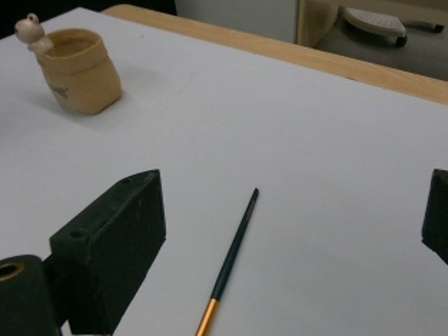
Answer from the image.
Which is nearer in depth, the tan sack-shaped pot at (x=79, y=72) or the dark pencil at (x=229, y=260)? I'd say the dark pencil.
